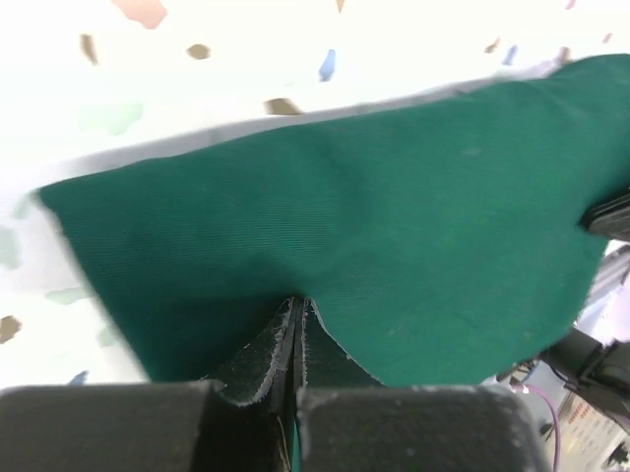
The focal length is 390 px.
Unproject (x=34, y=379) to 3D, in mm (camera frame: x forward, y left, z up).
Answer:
(159, 120, -59)

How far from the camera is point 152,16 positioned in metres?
0.127

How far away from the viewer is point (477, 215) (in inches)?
7.07

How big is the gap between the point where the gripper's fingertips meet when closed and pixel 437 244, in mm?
68

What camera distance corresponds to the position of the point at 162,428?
0.031 m

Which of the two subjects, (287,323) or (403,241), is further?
(403,241)

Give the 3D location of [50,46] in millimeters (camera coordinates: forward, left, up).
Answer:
(116, 83, 59)

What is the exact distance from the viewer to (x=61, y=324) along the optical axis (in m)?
0.155

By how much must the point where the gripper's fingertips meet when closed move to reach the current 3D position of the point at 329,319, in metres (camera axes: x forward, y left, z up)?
(0.008, -0.011, -0.008)

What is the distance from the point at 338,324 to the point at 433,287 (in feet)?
0.180

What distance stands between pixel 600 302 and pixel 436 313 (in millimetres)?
648

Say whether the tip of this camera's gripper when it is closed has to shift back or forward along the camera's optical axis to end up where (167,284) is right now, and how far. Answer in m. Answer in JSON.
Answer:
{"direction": "back", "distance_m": 0.031}

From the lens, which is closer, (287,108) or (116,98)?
(116,98)

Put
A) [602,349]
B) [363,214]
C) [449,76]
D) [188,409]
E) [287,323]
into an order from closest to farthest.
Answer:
[188,409]
[287,323]
[363,214]
[449,76]
[602,349]

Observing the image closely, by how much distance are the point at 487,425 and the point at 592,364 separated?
1.839ft

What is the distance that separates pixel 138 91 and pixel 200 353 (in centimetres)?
9.5

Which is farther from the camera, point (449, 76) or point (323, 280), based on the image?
point (449, 76)

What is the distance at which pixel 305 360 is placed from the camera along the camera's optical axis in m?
0.086

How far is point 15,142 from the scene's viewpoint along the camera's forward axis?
0.121 metres

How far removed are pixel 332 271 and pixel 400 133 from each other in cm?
6.5

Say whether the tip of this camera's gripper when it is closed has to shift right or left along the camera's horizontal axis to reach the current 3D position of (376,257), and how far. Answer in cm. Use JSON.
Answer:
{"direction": "right", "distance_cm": 3.0}

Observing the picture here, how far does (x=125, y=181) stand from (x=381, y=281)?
0.103m

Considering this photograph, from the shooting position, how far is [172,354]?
0.129 m

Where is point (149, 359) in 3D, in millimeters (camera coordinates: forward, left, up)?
(126, 57, -40)

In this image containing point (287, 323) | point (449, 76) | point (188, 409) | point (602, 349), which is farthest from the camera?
point (602, 349)

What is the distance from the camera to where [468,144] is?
0.171 metres

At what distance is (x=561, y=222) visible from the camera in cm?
22.7
